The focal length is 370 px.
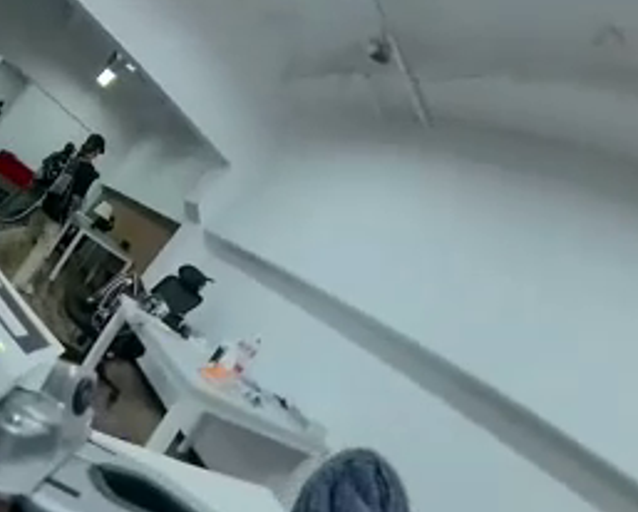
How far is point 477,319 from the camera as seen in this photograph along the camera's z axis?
183.3 cm

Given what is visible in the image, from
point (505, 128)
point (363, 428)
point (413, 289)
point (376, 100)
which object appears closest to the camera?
point (363, 428)

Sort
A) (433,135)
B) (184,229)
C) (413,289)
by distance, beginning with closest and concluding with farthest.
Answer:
(413,289) → (433,135) → (184,229)

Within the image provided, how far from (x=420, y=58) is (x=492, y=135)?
2.631 feet

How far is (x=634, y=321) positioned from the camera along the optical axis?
1428mm

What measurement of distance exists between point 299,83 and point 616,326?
3.578 meters

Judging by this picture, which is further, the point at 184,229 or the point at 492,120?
the point at 184,229

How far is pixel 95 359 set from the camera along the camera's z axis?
1.899 meters

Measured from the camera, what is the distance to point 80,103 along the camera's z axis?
4726 millimetres

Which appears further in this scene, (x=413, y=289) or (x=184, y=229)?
(x=184, y=229)

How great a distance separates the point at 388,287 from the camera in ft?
7.398

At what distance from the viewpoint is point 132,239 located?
4.589 meters

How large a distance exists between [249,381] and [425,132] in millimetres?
2300

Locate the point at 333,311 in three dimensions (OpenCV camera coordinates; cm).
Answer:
(9.6, 35.7, 246.4)

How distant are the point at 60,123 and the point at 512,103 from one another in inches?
200.22

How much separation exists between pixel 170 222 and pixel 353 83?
96.70 inches

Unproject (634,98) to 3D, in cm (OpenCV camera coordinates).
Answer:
(160.7, -98.6, 172.0)

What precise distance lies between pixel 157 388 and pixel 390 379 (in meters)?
2.177

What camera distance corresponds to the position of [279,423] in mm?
1607

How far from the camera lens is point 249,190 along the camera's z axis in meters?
3.852

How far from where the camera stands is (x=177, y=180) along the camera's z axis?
4527 mm

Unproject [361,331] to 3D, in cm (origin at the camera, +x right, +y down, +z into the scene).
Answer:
(25.5, 44.8, 225.7)

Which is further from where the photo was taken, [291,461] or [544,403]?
[291,461]
